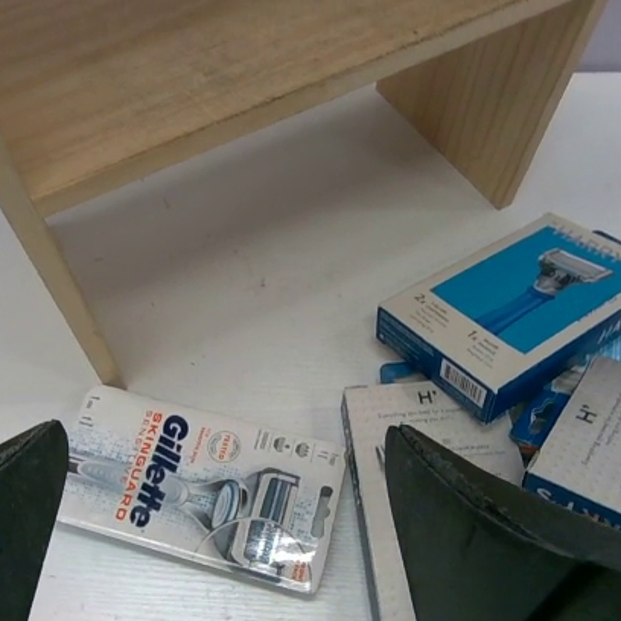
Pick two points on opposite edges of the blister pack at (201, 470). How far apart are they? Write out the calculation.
True size ~ 10.4 cm
Opposite edges: (180, 558), (216, 414)
Size in pixels = sqrt((216 - 180)**2 + (558 - 414)**2) = 148 px
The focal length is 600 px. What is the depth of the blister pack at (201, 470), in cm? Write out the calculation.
Distance from the camera = focal length * true size / size in pixels = 600 * 10.4 / 148 = 42.2 cm
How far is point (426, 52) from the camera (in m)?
0.342
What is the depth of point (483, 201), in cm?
55.1
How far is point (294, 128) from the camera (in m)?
0.608
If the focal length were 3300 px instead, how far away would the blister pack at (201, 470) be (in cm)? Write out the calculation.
Distance from the camera = focal length * true size / size in pixels = 3300 * 10.4 / 148 = 231.9 cm
